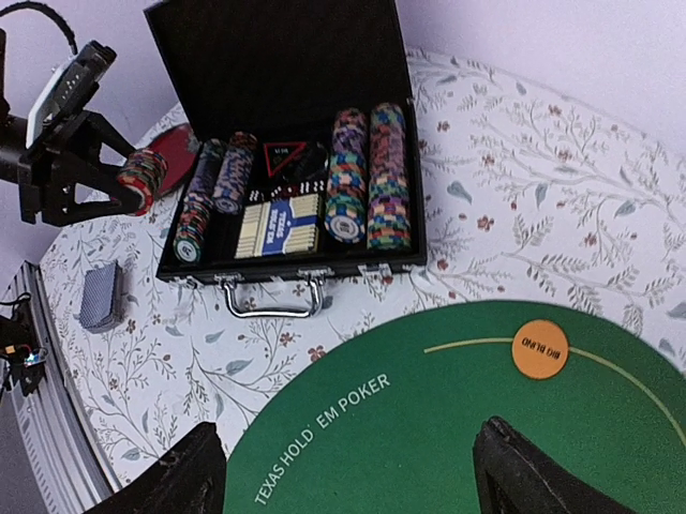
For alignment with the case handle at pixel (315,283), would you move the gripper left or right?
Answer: left
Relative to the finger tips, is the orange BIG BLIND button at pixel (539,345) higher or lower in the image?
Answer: higher
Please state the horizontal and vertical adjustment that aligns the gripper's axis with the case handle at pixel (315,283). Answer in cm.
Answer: 3 cm to the left; 8 cm down
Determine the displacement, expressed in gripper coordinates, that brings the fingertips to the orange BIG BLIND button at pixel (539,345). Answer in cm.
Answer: 16 cm to the right; 9 cm down; 14 cm forward
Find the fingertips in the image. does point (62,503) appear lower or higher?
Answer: lower
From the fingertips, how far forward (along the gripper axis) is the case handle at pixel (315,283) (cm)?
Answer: 22 cm
